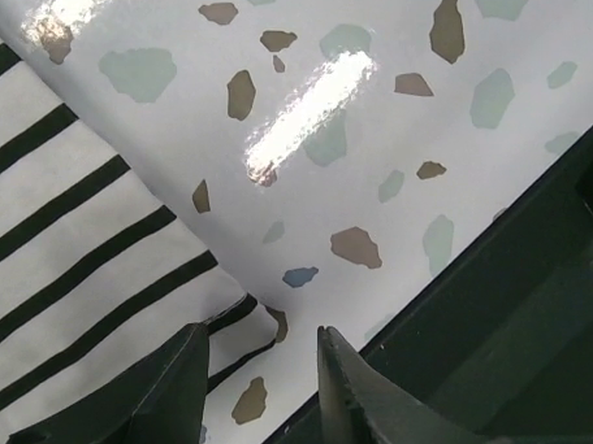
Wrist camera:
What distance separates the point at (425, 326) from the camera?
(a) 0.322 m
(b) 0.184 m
b
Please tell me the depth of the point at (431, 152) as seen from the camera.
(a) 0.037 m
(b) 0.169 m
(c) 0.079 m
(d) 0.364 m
b
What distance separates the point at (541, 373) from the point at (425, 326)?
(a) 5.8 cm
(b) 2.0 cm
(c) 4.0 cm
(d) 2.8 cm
a
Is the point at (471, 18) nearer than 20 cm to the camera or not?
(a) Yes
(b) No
a
